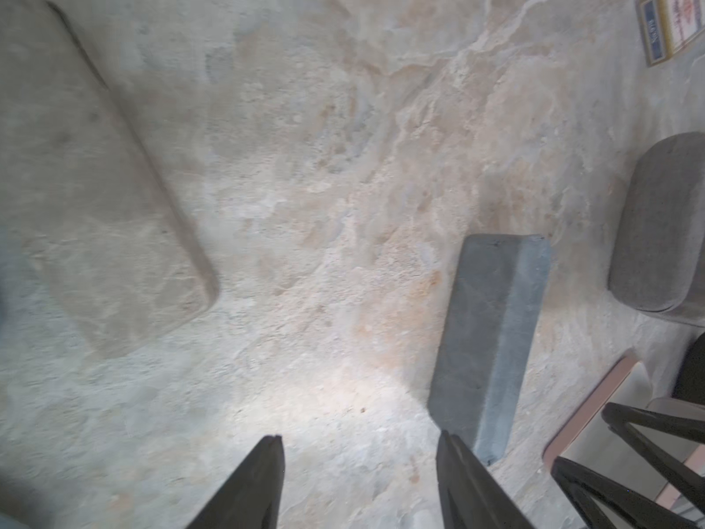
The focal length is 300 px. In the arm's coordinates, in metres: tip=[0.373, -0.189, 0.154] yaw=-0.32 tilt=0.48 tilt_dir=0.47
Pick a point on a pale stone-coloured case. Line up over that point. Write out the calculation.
Pale stone-coloured case: at (80, 174)
Where the gripper would land: (301, 321)
Gap right in the image ~ -0.110 m
Gap up in the image ~ 0.089 m
Image right, in the arm's axes = (cos(yaw), sin(yaw)) = (cos(-0.32), sin(-0.32)) = (0.949, -0.315)
Image up, in the arm's axes = (-sin(yaw), cos(yaw)) = (0.315, 0.949)
Move = gap right * image right + gap up * image up = -0.110 * (0.949, -0.315) + 0.089 * (0.315, 0.949) = (-0.076, 0.119) m
New position = tip + move = (0.373, -0.189) + (-0.076, 0.119) = (0.297, -0.070) m
Distance to move = sqrt((-0.076)**2 + 0.119**2) = 0.141 m
Lined up before moving (within 0.02 m)? 0.141 >= 0.02, so no
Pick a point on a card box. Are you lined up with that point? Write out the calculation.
Card box: at (678, 28)
Where the gripper would land: (301, 321)
Gap right in the image ~ 0.342 m
Gap up in the image ~ 0.233 m
Image right, in the arm's axes = (cos(yaw), sin(yaw)) = (cos(-0.32), sin(-0.32)) = (0.949, -0.315)
Image up, in the arm's axes = (-sin(yaw), cos(yaw)) = (0.315, 0.949)
Move = gap right * image right + gap up * image up = 0.342 * (0.949, -0.315) + 0.233 * (0.315, 0.949) = (0.398, 0.113) m
New position = tip + move = (0.373, -0.189) + (0.398, 0.113) = (0.771, -0.076) m
Distance to move = sqrt(0.398**2 + 0.113**2) = 0.414 m
Lined up (within 0.02 m)? 0.414 >= 0.02, so no
